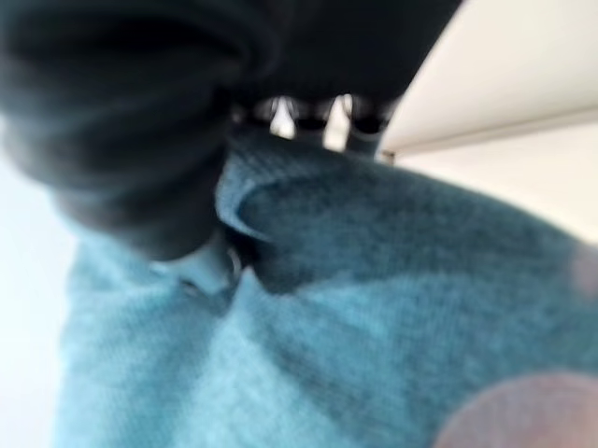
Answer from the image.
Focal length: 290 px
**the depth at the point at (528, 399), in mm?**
Around 76 millimetres

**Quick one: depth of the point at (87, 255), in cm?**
Around 11.3 centimetres

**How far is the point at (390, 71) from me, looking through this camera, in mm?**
Around 75 millimetres

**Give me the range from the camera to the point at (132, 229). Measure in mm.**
Around 63 millimetres

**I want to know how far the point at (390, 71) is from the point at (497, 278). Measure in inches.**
Around 2.5 inches

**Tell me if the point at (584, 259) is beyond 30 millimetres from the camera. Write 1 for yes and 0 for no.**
1

